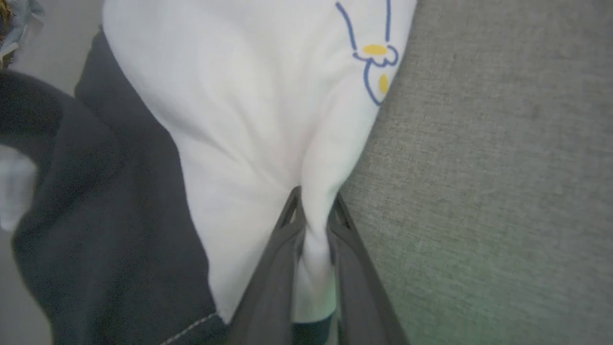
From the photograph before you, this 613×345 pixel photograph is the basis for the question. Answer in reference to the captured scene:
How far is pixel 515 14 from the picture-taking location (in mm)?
90
